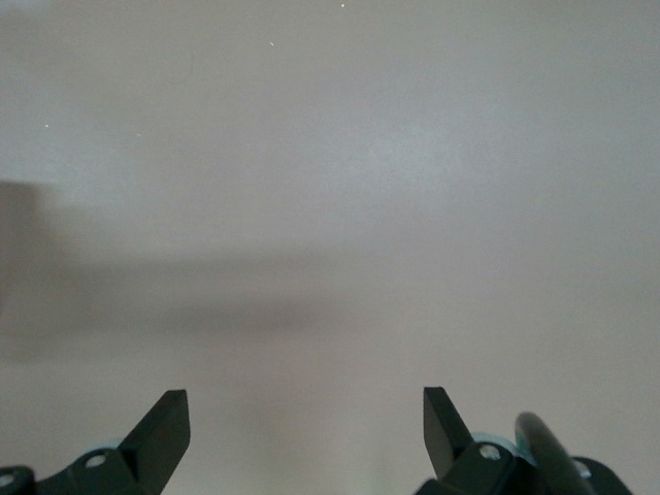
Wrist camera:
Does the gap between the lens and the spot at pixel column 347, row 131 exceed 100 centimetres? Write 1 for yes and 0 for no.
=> 0
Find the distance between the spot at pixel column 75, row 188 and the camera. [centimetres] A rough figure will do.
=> 62
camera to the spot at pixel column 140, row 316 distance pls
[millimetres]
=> 647
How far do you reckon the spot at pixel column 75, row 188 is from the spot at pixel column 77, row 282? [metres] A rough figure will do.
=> 0.15
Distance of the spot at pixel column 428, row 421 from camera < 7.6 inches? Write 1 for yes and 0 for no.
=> 1
